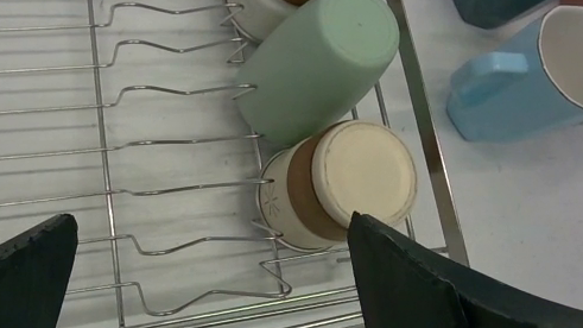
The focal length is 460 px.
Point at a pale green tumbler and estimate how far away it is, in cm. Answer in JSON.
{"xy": [328, 54], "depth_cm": 24.8}
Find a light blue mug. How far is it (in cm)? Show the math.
Pixel: (526, 89)
Opposite edges: (518, 33), (543, 131)
Apparent span = sqrt((543 - 518)^2 + (131 - 33)^2) = 101 px
True span ≈ 7.6 cm
Depth = focal length * true span / apparent span = 460 * 7.6 / 101 = 34.6 cm
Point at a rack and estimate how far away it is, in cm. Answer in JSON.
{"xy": [45, 77], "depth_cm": 33.8}
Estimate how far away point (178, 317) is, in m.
0.32
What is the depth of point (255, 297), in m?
0.34
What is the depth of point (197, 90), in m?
0.36
